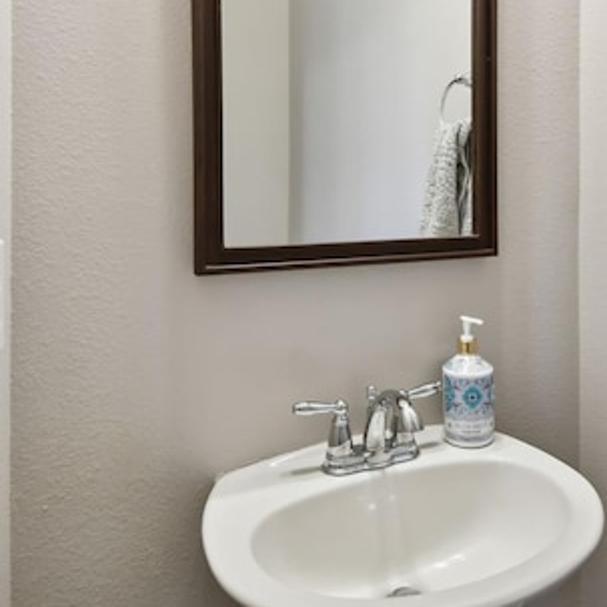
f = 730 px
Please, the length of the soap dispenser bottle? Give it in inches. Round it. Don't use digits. seven inches
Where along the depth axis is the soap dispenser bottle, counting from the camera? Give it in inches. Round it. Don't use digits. thirty-seven inches
